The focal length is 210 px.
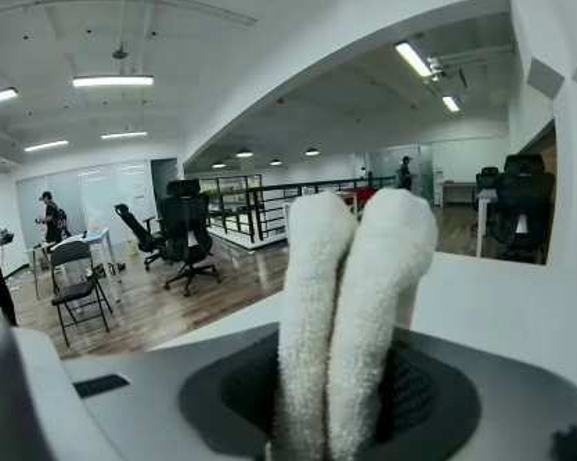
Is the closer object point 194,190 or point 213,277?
point 194,190

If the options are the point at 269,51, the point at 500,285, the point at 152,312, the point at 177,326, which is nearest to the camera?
the point at 500,285

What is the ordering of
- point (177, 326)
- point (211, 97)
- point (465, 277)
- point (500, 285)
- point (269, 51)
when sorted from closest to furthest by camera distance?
point (500, 285)
point (465, 277)
point (177, 326)
point (269, 51)
point (211, 97)

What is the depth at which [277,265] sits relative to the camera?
2.676 m

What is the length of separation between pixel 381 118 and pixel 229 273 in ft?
17.066

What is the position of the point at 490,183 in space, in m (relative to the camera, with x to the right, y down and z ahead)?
(3.202, -0.762, 2.305)

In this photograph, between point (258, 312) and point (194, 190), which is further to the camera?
point (194, 190)

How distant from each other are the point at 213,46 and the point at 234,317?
4.435 meters

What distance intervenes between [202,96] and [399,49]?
4.192 metres

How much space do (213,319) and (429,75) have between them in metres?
4.643

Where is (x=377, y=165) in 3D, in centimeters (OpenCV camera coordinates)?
(230.2, -174.6, 499.4)

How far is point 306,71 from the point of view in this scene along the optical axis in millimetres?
1756

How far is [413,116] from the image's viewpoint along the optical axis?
178.88 inches

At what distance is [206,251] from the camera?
7.516 ft

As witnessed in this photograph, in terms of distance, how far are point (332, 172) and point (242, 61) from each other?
3.424m

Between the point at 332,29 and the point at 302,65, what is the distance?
1.505ft

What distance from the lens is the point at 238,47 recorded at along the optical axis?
8.848ft

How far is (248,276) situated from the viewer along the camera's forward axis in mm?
2477

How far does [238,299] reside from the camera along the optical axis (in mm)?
1966

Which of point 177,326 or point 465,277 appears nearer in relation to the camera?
point 465,277

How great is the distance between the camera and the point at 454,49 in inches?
78.90

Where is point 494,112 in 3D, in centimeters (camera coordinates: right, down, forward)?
(488.1, -295.2, 305.6)

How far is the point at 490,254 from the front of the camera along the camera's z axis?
5.550ft
